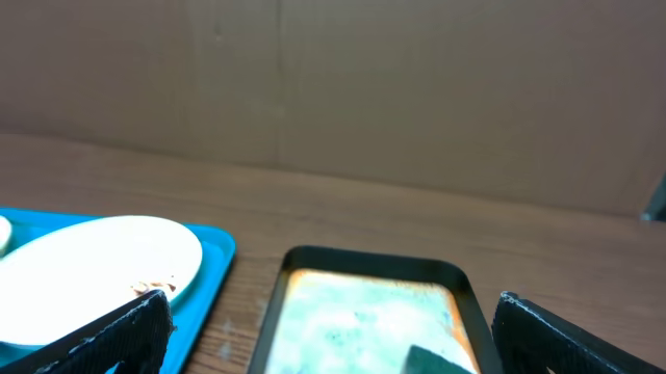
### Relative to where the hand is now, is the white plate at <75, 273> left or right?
left

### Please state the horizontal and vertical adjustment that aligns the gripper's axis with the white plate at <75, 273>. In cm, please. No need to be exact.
left 27 / down 16

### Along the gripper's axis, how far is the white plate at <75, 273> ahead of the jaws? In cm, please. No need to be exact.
20

